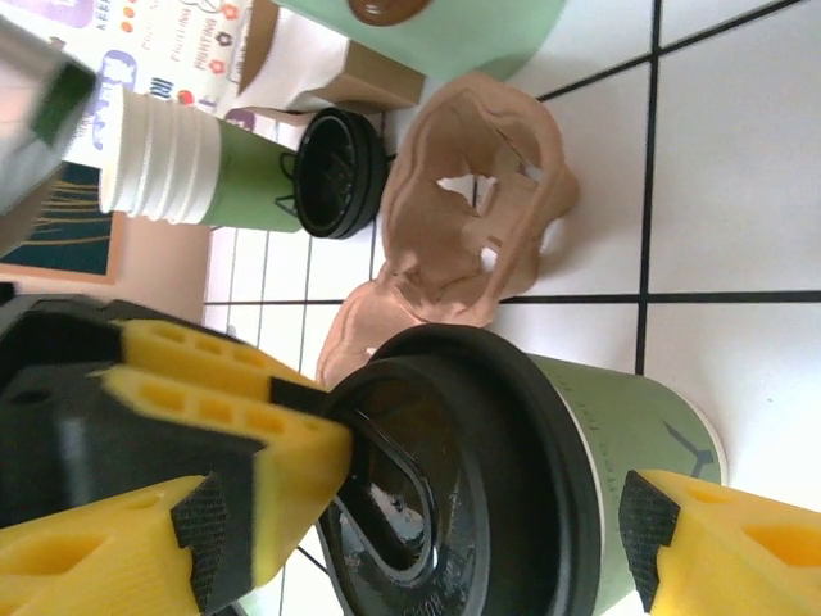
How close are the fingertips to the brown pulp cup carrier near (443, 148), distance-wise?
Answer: Approx. 20cm
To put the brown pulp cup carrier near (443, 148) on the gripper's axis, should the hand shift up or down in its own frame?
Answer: Up
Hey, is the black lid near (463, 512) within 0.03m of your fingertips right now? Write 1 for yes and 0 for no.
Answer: 1
